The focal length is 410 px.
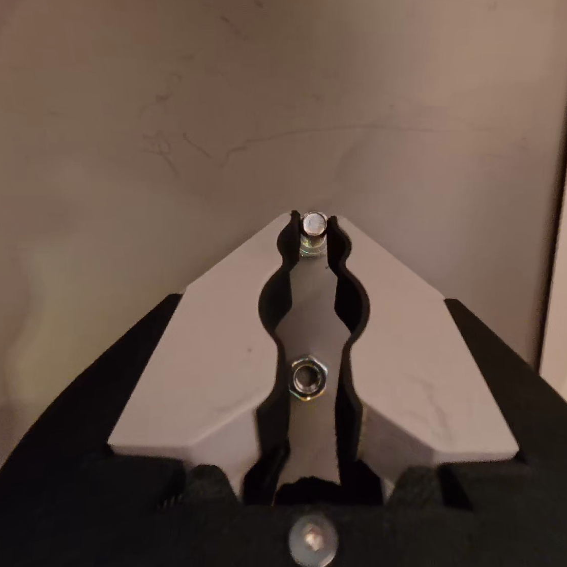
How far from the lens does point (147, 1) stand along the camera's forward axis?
0.592 ft

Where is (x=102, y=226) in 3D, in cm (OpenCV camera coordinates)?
(-7.6, -2.5, 17.9)

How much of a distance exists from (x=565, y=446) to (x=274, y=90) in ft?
0.551

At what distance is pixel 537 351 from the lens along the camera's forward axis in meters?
0.174

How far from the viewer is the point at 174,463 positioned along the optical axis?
0.065 m

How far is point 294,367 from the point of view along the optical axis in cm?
17.2

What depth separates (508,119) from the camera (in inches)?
6.91

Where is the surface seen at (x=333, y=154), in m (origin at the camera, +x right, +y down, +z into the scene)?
(0.023, -0.058, 0.178)

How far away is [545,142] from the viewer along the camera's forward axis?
6.88 inches

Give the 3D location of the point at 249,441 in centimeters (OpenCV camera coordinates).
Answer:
(-0.5, 2.6, 7.2)

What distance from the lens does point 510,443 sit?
0.210ft

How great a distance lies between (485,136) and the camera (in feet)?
0.577

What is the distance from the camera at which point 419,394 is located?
0.237ft
